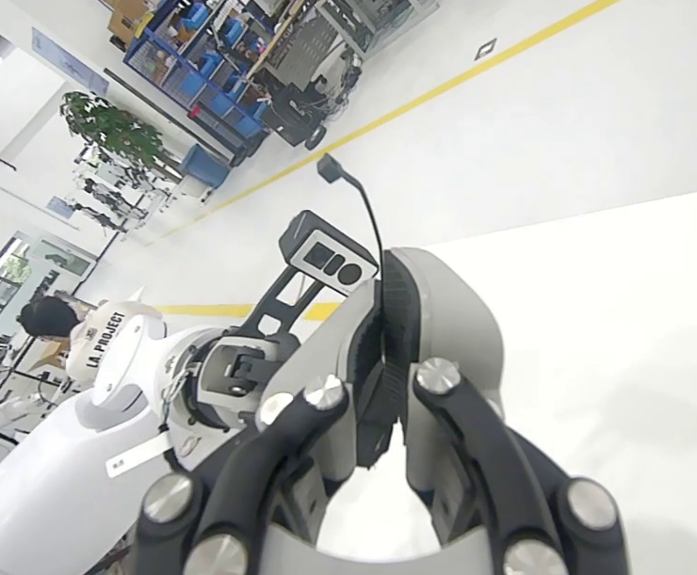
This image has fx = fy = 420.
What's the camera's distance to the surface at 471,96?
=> about 2.15 metres
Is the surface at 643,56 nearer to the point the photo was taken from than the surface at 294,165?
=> yes
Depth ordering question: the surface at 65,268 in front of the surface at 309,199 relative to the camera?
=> no
